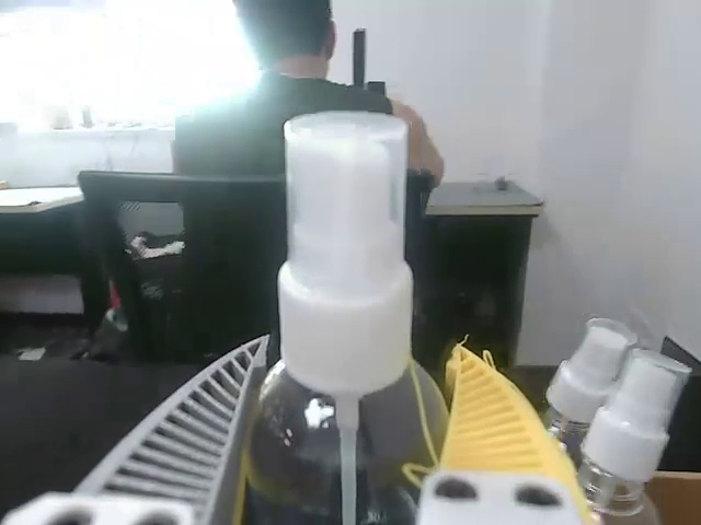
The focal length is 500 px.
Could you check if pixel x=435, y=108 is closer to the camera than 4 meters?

yes

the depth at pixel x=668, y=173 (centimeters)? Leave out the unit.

130.5

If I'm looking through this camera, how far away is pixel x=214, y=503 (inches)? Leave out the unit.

3.1

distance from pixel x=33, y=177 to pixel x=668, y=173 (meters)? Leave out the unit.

2.529

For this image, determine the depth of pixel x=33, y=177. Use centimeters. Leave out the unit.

235.3

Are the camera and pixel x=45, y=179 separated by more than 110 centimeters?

yes

